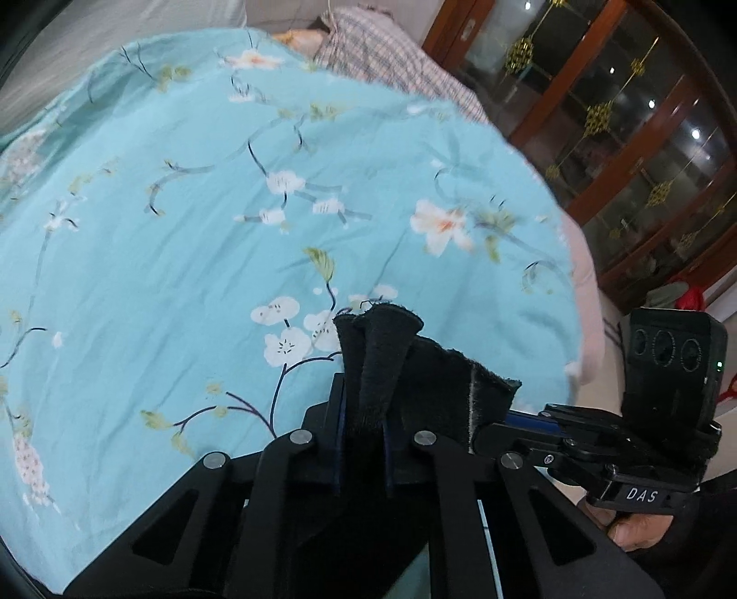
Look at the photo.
Let me know the depth of pixel (x=579, y=353). Answer: approx. 225 mm
Find the distance between pixel (x=233, y=316) and the camera. Answer: approx. 154 mm
Out of pixel (x=322, y=418) and pixel (x=282, y=135), which one is the farther away? Answer: pixel (x=282, y=135)
For this image, determine the depth of pixel (x=186, y=145). Answer: approx. 189 mm
What depth would a depth sensor at the camera report for pixel (x=501, y=223)? Answer: approx. 253 mm
depth of pixel (x=575, y=396) Answer: approx. 207 mm
